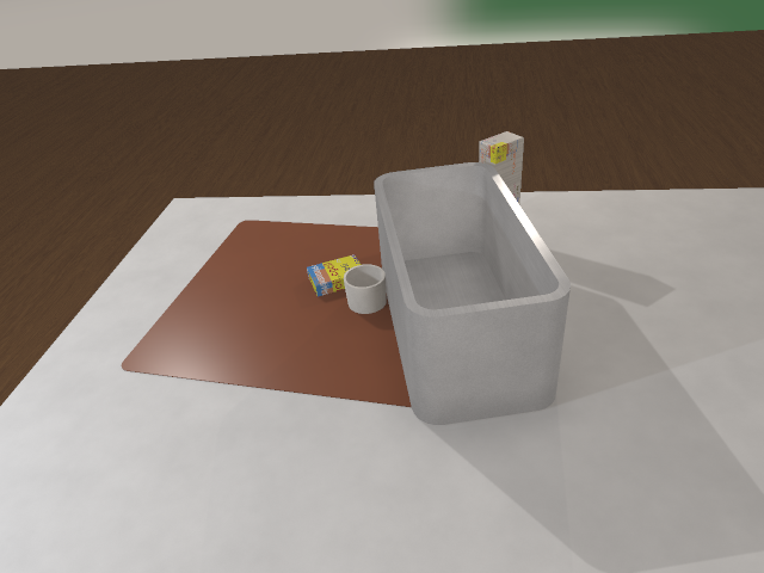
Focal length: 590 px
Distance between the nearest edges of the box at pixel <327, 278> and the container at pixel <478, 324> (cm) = 2 cm
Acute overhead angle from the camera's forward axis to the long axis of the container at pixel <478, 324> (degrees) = 4 degrees
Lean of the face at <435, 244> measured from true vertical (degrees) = 0 degrees
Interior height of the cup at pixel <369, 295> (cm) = 3 cm
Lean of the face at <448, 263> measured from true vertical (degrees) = 90 degrees
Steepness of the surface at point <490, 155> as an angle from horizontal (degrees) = 90 degrees
